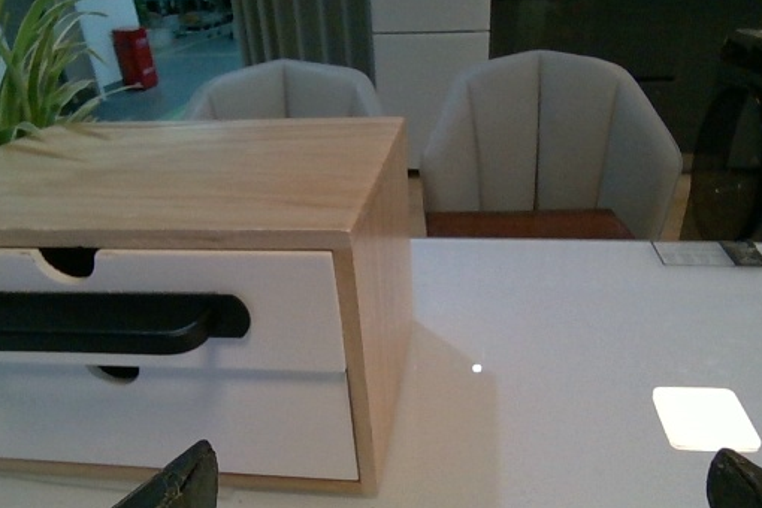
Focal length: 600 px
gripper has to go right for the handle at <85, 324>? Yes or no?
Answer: No.
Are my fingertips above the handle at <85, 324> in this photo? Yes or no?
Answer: No.
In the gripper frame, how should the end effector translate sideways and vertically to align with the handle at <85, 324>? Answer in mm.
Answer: Left by 194 mm, down by 95 mm.
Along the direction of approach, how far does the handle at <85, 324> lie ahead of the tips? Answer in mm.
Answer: 217 mm.
